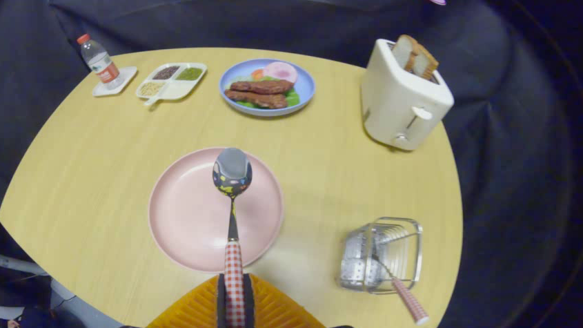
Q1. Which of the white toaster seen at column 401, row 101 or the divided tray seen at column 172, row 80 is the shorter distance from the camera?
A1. white toaster

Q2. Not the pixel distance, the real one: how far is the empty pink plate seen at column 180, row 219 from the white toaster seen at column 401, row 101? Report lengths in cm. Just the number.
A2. 40.5

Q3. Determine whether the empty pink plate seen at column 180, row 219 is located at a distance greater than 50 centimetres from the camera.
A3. no

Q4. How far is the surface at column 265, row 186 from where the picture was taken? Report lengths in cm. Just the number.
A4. 33.0

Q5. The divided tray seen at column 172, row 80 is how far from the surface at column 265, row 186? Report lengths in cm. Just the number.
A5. 36.7

